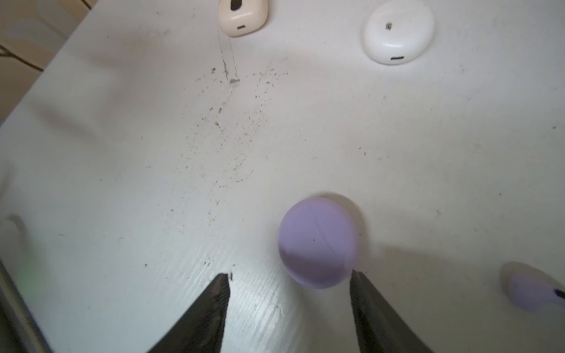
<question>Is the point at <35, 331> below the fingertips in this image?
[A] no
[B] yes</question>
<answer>[B] yes</answer>
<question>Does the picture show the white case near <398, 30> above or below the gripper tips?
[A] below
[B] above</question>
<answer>[B] above</answer>
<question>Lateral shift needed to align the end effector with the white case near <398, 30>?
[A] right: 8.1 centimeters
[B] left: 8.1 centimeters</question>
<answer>[A] right: 8.1 centimeters</answer>
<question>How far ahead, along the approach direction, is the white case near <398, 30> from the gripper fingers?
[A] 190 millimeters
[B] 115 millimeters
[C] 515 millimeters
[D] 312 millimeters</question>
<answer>[B] 115 millimeters</answer>
